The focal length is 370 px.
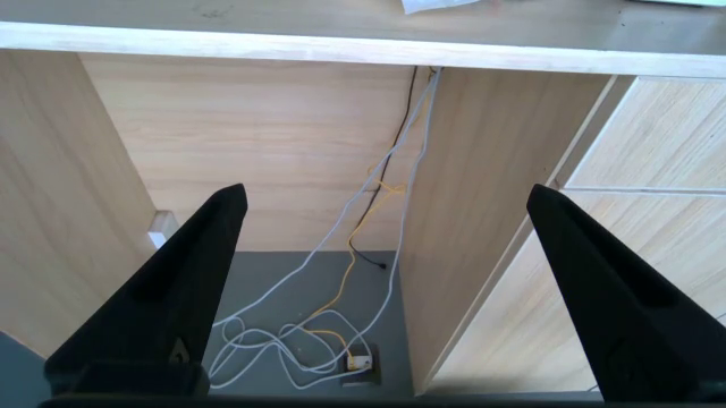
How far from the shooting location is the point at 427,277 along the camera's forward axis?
89.4 centimetres

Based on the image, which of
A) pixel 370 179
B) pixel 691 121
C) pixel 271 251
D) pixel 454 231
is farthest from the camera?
pixel 271 251

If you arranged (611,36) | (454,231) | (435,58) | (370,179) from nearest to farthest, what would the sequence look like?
(435,58) < (611,36) < (454,231) < (370,179)

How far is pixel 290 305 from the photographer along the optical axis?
114.8 centimetres

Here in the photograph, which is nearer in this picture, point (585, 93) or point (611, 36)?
point (611, 36)

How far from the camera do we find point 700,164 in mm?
369

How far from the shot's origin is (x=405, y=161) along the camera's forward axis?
984 millimetres

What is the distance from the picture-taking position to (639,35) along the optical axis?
11.78 inches

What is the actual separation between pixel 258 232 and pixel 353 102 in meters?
0.549

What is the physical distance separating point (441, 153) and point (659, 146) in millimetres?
457

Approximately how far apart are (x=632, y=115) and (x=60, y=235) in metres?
0.906

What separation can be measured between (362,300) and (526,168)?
0.806 meters

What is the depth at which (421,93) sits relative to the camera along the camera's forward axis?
2.728 feet

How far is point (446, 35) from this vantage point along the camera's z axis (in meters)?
0.265

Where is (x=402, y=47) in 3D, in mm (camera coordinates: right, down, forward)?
(26, -110, 254)

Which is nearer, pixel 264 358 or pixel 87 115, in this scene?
pixel 87 115

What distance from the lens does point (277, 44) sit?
248 mm

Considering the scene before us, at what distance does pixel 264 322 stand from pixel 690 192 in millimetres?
1017

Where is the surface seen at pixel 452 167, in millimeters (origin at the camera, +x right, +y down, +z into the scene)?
(170, -84, 732)

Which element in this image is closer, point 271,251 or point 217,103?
point 217,103

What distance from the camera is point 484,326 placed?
639 millimetres

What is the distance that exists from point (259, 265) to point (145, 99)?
0.593 m

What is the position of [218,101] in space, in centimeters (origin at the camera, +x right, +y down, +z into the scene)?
(-32.7, -24.6, 84.7)
